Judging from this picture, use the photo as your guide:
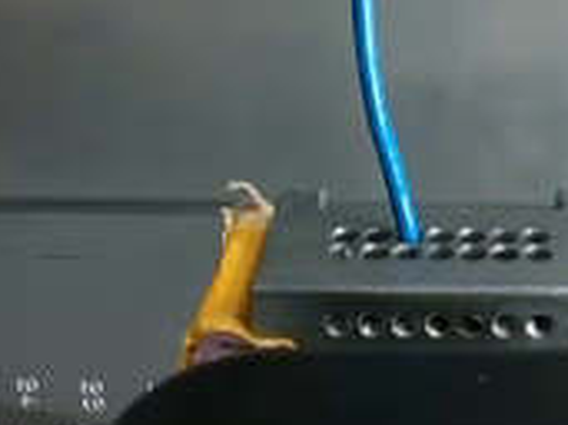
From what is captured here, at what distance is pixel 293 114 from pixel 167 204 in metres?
0.05

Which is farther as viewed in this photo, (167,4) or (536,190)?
(167,4)

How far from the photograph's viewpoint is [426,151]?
0.27 m

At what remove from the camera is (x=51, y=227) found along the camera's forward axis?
31.1 cm

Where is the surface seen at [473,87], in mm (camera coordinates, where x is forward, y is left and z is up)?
(258, -49, 33)

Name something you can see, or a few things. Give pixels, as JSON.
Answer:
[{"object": "connector", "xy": [433, 270]}, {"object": "blue cable", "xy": [363, 11]}]

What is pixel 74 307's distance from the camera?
1.032 ft

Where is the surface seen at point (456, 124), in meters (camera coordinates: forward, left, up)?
(0.262, -0.046, 0.023)

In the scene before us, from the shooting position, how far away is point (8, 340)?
1.066 ft

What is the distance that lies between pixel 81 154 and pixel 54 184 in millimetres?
13

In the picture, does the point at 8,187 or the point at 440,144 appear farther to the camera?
the point at 8,187

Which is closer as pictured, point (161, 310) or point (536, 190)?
point (536, 190)

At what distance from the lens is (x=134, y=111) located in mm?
293

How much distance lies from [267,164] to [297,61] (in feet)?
0.10

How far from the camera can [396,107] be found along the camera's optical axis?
0.27 meters

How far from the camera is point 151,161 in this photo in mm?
295

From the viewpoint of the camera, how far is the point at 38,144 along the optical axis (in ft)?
1.00

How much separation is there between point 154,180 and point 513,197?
0.10 metres
